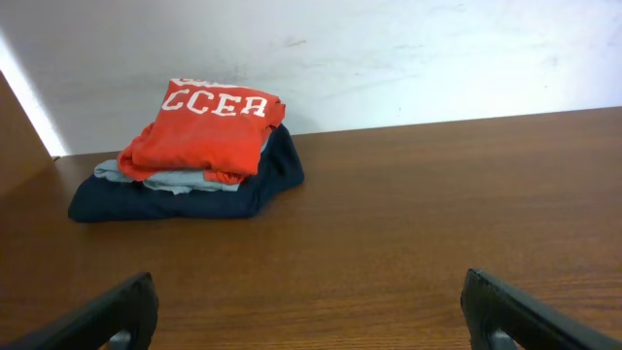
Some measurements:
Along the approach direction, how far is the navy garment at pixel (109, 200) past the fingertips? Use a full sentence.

To be level with the navy garment at pixel (109, 200), the gripper must still advance 28.2 cm.

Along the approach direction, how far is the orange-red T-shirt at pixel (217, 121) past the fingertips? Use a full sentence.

To be level with the orange-red T-shirt at pixel (217, 121), the gripper must still advance 34.0 cm.

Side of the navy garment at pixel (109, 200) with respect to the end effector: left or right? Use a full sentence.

To bring the tool in line with the navy garment at pixel (109, 200), nudge it left.

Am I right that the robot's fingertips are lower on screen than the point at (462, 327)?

No.

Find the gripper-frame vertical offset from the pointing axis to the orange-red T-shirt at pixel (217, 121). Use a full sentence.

The gripper's vertical error to the orange-red T-shirt at pixel (217, 121), expressed in its own frame, is 4.8 cm down.

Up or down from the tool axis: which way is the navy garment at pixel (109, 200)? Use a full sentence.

For pointing at the navy garment at pixel (109, 200), the required vertical shift in the end effector's frame is down.

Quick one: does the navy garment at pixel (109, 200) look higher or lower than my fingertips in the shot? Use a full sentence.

In the shot, the navy garment at pixel (109, 200) appears higher than the fingertips.

